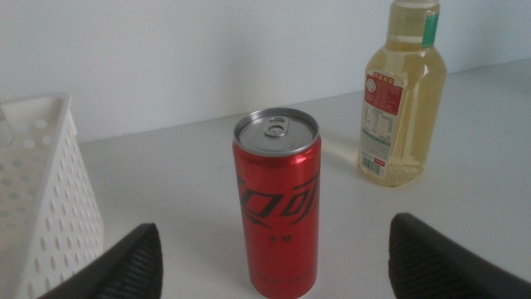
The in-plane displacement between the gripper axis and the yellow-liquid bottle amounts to 12 cm to the right and 2 cm up.
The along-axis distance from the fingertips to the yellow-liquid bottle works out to 24 cm.
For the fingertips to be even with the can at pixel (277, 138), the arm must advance 11 cm.
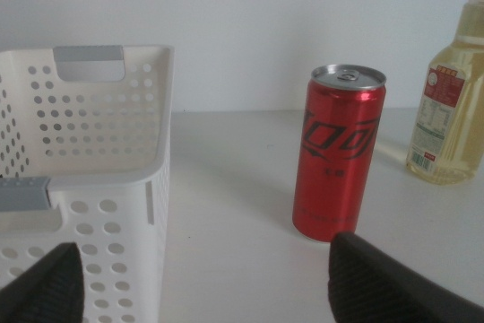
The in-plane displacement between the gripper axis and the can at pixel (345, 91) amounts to 10 cm to the right and 2 cm up.
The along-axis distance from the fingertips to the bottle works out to 31 cm.
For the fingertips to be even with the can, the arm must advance 19 cm.
